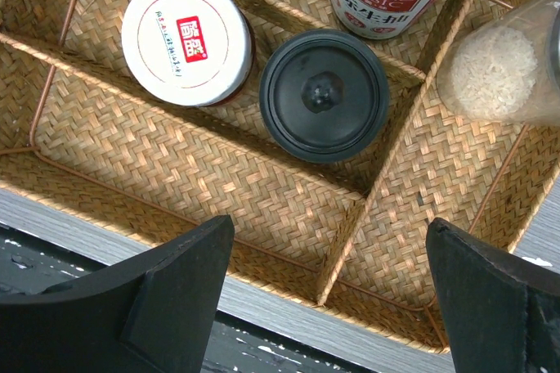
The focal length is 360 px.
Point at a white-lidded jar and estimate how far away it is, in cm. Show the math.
Location: (187, 42)
Endpoints: (122, 43), (253, 43)
Size in pixels = 253 - 122 = 131 px
Actual size ≈ 6.3 cm
Distance from the camera = focal length × actual size / size in pixels = 360 × 6.3 / 131 = 17.3 cm
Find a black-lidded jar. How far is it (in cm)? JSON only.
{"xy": [324, 93], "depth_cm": 12.6}
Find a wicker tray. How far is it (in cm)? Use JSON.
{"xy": [400, 258], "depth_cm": 29.6}
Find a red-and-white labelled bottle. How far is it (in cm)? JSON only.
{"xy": [384, 0], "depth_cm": 16.0}
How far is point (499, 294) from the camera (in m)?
0.085
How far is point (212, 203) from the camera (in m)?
0.285
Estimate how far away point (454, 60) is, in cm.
23.2
